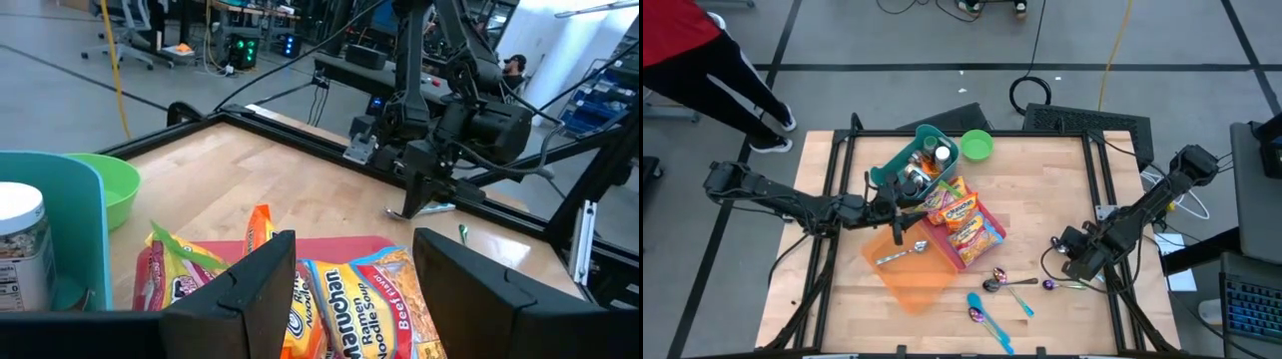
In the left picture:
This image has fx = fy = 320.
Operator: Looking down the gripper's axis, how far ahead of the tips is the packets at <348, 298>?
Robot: 0.124 m
